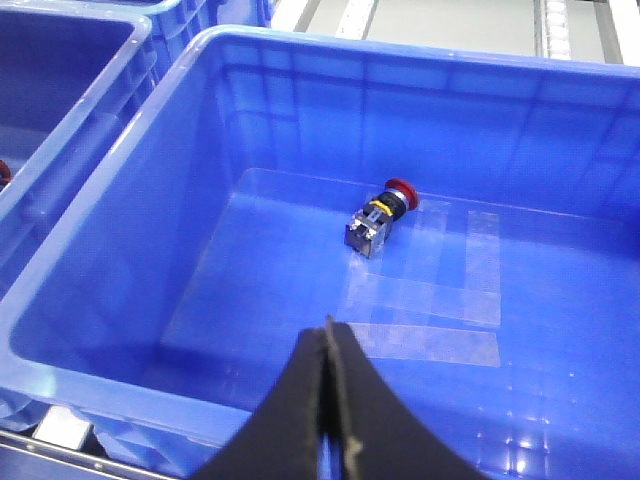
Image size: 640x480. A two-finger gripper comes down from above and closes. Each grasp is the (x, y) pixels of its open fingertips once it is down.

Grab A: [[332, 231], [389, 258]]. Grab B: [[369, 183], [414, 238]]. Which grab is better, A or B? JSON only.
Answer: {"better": "A", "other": "blocked"}

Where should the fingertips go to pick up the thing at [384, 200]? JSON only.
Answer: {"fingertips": [[341, 213], [403, 253]]}

